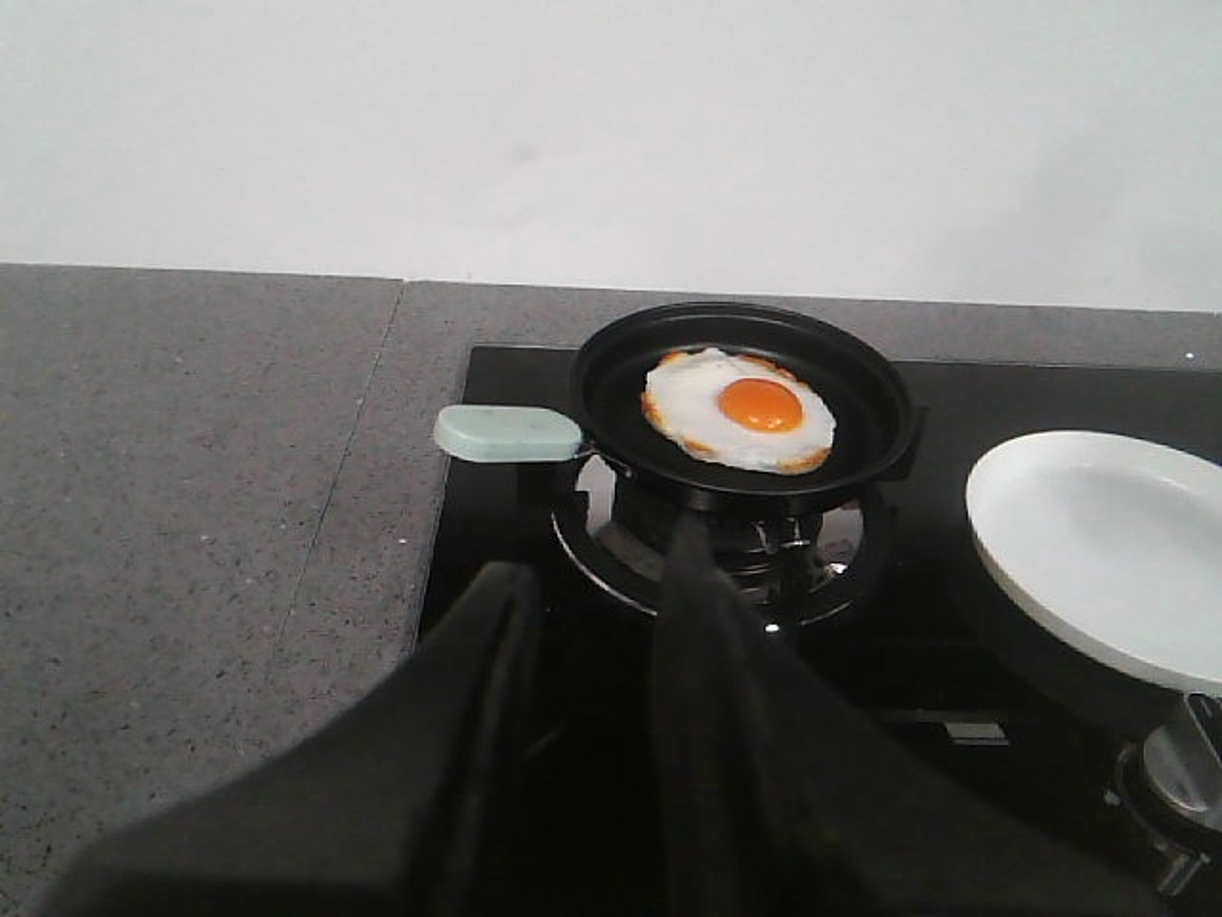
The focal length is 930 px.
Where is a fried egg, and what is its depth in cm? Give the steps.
Position in the image: (736, 411)
Opposite edges: (644, 391), (833, 430)
Apparent size = √((833 - 644)² + (430 - 391)²) = 193 px
Actual size ≈ 9.3 cm
Distance = focal length · actual size / apparent size = 930 · 9.3 / 193 = 44.8 cm
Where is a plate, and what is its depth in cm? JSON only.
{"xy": [1096, 526], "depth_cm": 50.3}
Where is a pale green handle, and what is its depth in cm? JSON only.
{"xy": [472, 430], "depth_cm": 35.8}
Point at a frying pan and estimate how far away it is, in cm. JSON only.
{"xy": [863, 390], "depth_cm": 46.9}
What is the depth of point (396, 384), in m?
0.594
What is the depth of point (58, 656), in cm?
40.6
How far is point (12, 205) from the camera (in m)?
0.669
